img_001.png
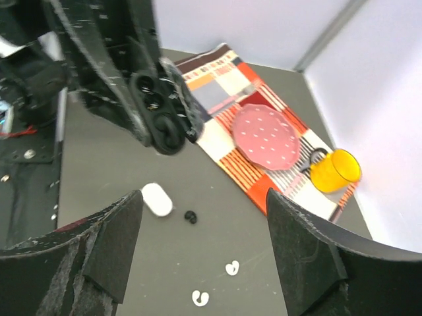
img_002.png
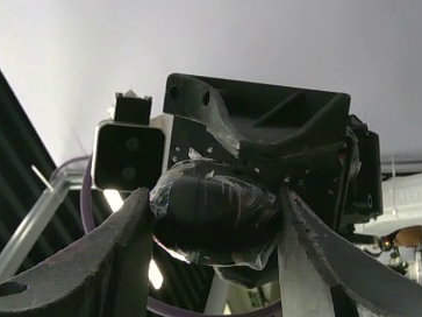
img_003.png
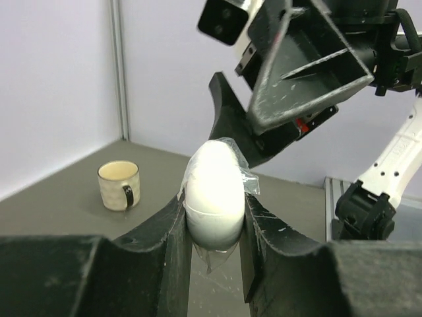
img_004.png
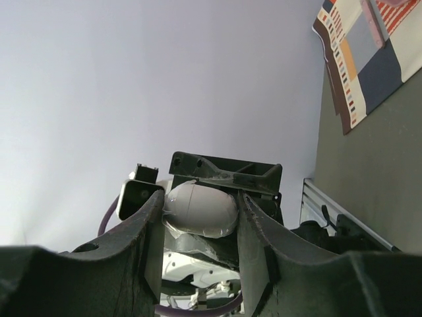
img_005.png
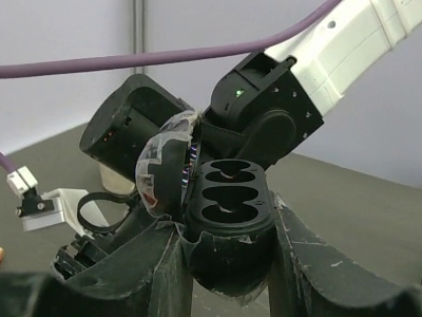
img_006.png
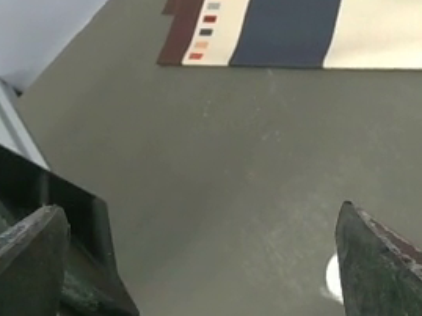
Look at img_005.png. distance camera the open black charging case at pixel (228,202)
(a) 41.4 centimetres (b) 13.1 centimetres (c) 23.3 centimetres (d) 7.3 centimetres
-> (b) 13.1 centimetres
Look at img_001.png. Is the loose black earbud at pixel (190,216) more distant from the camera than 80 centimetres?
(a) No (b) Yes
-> (a) No
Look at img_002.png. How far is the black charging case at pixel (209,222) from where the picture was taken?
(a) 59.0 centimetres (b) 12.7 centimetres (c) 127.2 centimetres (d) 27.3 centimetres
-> (b) 12.7 centimetres
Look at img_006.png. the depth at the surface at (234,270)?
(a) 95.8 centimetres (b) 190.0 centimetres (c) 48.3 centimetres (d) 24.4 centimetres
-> (c) 48.3 centimetres
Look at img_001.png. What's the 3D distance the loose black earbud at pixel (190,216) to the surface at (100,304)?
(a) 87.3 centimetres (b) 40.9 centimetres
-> (b) 40.9 centimetres
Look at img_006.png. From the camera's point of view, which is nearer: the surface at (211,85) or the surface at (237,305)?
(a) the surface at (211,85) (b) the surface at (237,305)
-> (b) the surface at (237,305)
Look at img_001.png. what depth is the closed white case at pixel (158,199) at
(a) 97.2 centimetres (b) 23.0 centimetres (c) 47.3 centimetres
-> (c) 47.3 centimetres
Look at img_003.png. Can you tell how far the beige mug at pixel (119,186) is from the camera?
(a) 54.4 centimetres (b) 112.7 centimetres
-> (a) 54.4 centimetres
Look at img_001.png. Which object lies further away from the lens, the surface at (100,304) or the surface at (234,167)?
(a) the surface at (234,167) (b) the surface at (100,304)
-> (a) the surface at (234,167)
